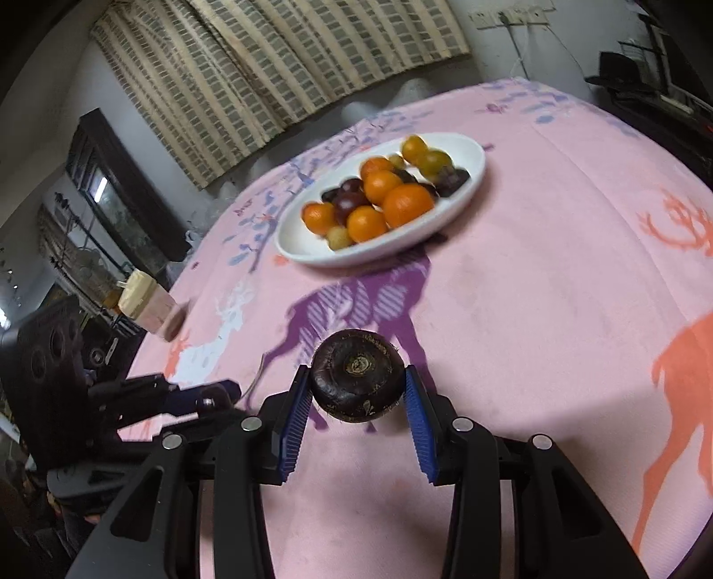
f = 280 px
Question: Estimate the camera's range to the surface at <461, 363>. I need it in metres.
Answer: I'd estimate 0.147 metres.

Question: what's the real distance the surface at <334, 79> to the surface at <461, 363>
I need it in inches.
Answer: Just about 44.9 inches.

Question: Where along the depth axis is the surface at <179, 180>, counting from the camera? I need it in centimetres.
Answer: That's 125.1 centimetres.

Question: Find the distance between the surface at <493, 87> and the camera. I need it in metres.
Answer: 0.430 metres, roughly.

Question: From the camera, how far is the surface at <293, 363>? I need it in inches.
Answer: Around 8.5 inches.

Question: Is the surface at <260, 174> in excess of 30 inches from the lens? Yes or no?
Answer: Yes.

